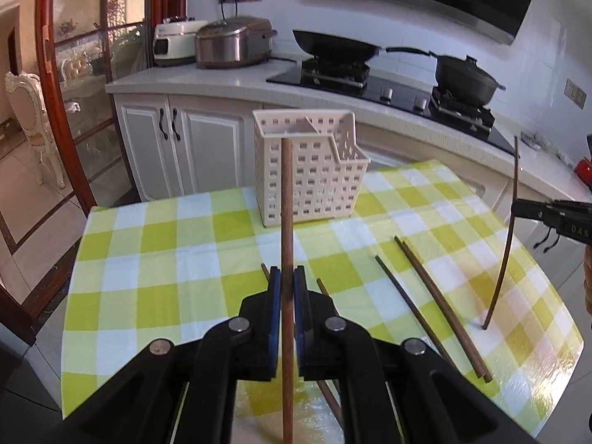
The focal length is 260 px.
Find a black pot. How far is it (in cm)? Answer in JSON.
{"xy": [469, 84], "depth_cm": 56.6}
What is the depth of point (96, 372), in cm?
18.3
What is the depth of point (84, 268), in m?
0.280
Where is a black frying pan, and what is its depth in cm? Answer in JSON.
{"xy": [333, 48], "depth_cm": 66.8}
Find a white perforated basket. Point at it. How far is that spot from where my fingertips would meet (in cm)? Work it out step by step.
Where the fingertips would meet: at (287, 278), depth ~ 13.1 cm
White perforated basket: at (329, 162), depth ~ 31.7 cm
Ahead = object depth - fingertip depth = 31.7 - 13.1 = 18.6 cm
Right of the fingertips ~ 5.2 cm
Down from the fingertips ~ -9.7 cm
Distance = sqrt(ahead**2 + right**2 + down**2) = sqrt(18.6**2 + 5.2**2 + (-9.7)**2) = 21.6 cm
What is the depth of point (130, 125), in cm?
93.7
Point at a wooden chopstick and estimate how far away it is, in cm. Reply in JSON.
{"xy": [467, 344], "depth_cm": 23.5}
